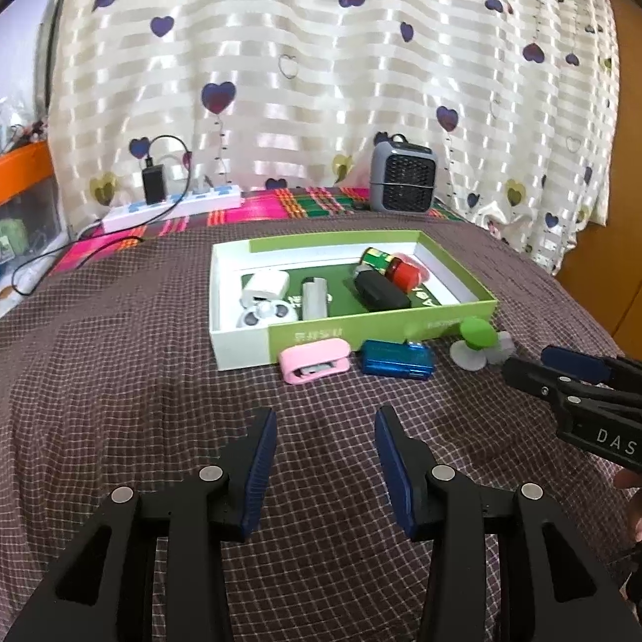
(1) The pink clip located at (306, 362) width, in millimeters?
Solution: 25 millimeters
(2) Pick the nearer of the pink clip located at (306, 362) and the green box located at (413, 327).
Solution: the pink clip
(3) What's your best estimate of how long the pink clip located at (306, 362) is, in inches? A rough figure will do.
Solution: 2 inches
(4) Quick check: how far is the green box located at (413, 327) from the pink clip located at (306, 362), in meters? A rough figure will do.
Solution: 0.09 meters
